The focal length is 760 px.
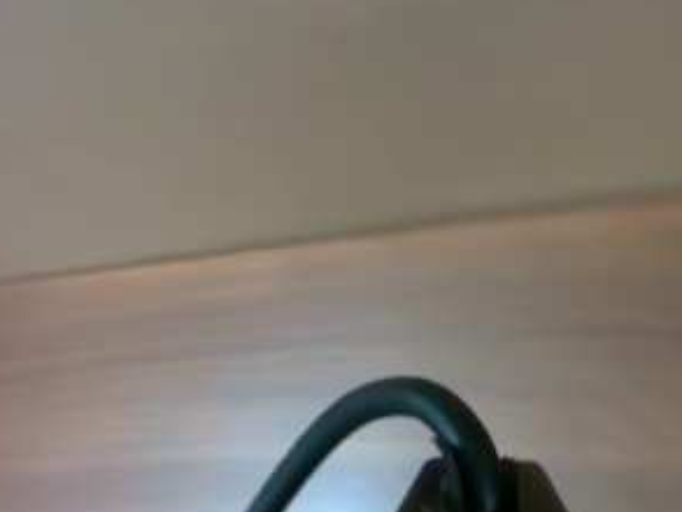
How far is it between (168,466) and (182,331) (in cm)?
11.5

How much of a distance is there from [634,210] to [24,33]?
0.391 meters

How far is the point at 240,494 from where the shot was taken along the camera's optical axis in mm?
561

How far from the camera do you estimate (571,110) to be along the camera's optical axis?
1.411 feet

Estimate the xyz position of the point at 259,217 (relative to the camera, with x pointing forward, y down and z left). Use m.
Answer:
(0.630, -0.032, 0.061)

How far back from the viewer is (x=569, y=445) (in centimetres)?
43.8

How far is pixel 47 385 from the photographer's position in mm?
743

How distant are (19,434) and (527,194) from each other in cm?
49.6

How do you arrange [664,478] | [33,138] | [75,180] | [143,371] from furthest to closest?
[143,371] → [75,180] → [33,138] → [664,478]

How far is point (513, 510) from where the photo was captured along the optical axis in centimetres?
7.7

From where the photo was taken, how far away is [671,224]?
46.2cm

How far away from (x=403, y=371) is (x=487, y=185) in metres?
0.142

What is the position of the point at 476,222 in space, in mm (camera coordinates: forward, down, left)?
(552, -25, -101)

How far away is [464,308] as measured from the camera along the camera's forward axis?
20.65 inches

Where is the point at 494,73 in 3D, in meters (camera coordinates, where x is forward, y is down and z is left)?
(0.415, -0.103, -0.087)

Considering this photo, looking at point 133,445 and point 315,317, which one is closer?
point 315,317

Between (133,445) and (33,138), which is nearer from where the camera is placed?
(33,138)

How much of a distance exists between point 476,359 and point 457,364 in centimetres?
1.4

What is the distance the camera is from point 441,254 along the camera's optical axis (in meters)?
0.557

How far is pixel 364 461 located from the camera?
51.5 centimetres

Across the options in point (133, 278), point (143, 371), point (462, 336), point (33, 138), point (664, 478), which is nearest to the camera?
point (664, 478)

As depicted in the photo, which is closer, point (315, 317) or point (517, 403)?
point (517, 403)

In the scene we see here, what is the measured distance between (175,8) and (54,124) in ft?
0.580
